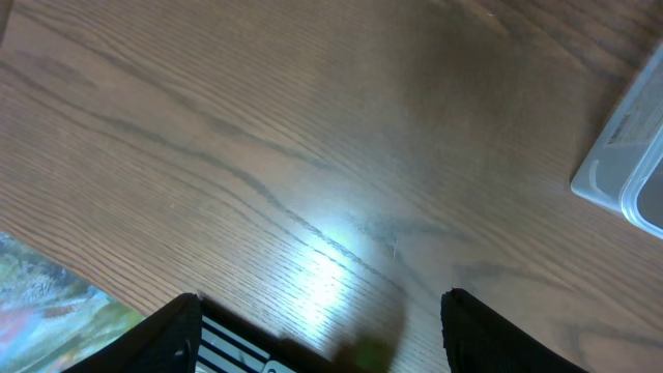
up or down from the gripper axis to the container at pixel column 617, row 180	down
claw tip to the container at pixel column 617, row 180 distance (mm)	243
